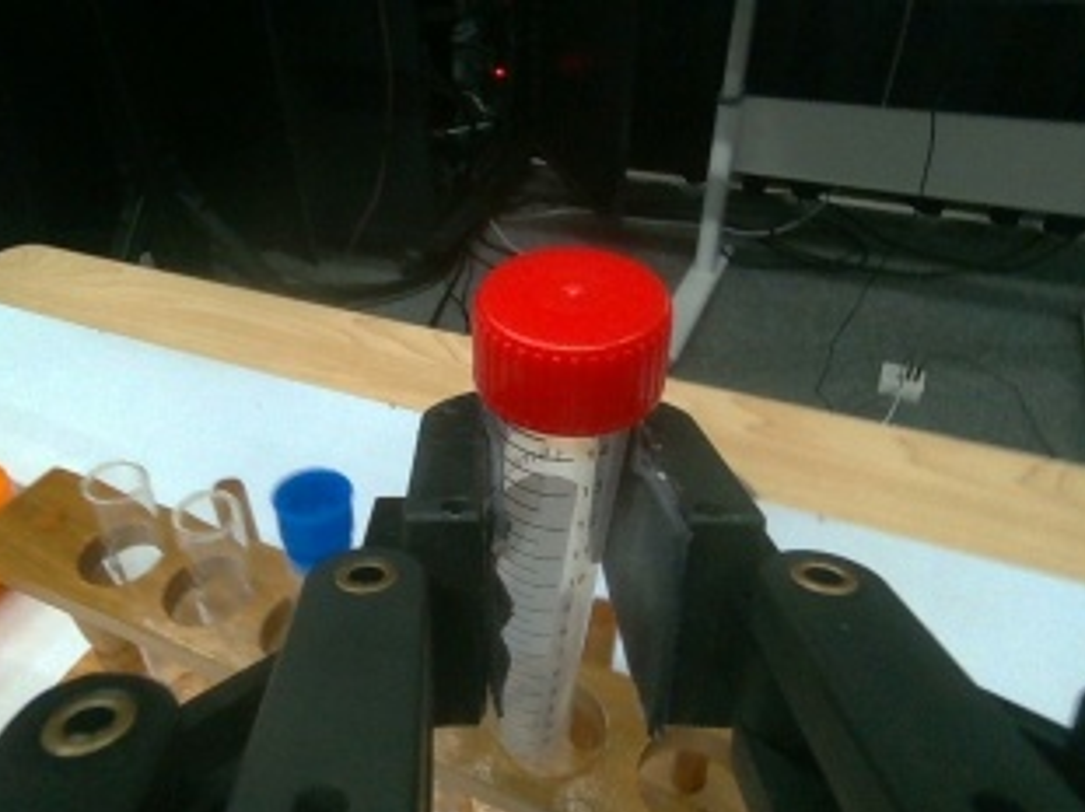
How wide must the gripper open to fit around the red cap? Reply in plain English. 0.8 inches wide.
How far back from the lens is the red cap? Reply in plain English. About 3.0 inches from the camera.
